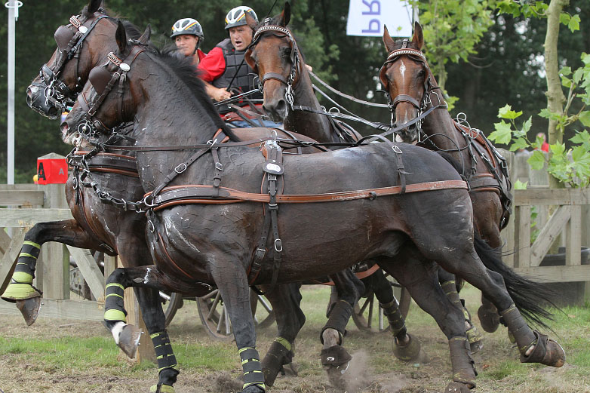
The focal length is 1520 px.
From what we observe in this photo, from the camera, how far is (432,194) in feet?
32.4

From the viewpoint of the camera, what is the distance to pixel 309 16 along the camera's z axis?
57005mm

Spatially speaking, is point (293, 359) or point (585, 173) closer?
point (293, 359)

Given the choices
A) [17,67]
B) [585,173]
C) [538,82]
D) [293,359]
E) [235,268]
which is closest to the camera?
[235,268]

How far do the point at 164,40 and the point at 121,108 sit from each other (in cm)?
141

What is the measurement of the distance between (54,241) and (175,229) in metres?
3.47

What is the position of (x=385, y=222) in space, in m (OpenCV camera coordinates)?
(0.58, 0.17, 9.84)

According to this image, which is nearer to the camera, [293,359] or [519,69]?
[293,359]

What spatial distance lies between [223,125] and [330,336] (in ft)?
8.16

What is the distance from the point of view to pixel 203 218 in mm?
9349

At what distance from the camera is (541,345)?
10377 mm

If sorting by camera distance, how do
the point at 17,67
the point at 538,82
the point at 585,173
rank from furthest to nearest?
the point at 538,82 > the point at 17,67 > the point at 585,173

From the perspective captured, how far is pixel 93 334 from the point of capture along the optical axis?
16.7 meters

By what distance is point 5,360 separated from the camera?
13.4 meters

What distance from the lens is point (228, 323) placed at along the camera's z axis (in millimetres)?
15125

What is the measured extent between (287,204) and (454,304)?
2.12 metres

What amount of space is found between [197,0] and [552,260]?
93.2 feet

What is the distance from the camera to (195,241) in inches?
368

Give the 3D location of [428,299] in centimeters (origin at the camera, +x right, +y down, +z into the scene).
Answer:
(92, 71, 1048)

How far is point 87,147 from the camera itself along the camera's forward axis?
463 inches

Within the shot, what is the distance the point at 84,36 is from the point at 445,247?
9.93 ft

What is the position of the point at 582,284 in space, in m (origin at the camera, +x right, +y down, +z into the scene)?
(3.49, 1.07, 18.49)

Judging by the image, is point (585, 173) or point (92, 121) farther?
point (585, 173)
